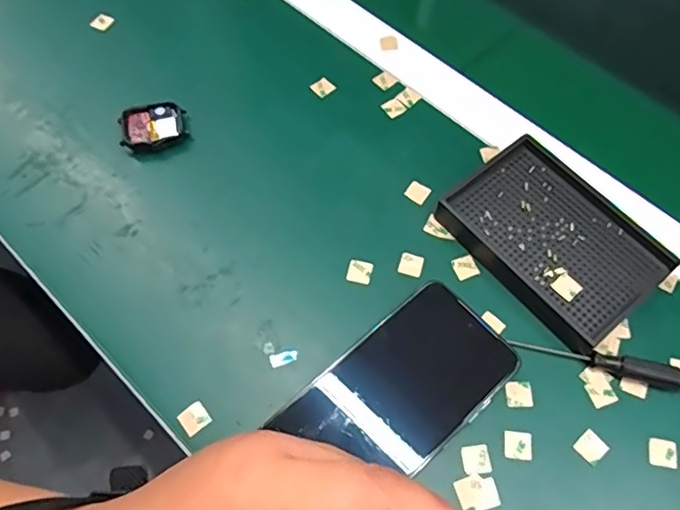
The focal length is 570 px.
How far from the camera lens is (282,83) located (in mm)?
464

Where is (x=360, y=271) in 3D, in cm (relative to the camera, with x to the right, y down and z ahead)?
(1.4, 1.1, 38.1)

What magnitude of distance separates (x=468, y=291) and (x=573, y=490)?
132 millimetres

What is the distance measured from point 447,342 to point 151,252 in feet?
0.680

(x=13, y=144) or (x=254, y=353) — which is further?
(x=13, y=144)

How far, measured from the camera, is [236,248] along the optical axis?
15.43 inches

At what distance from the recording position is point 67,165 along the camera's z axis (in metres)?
0.428

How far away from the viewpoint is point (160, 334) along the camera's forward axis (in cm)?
36.5

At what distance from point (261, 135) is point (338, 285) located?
0.461ft

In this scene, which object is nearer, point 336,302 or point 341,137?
point 336,302

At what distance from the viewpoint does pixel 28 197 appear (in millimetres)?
418

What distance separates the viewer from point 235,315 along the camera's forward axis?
14.52 inches

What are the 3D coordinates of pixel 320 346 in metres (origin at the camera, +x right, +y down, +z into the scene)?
(-0.012, 0.058, 0.359)

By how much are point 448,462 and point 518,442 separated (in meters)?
0.044

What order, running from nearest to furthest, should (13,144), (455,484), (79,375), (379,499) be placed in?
(379,499)
(455,484)
(13,144)
(79,375)

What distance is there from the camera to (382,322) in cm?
35.1

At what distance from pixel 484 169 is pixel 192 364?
23.6 centimetres

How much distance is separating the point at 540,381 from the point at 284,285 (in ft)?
0.571

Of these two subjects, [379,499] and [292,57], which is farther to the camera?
[292,57]

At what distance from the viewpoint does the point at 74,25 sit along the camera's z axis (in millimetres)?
492

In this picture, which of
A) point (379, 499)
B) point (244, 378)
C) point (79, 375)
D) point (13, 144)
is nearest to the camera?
point (379, 499)

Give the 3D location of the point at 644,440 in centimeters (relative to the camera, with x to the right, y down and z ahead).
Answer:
(18.0, 11.0, 32.6)

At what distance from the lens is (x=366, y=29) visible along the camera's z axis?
486mm
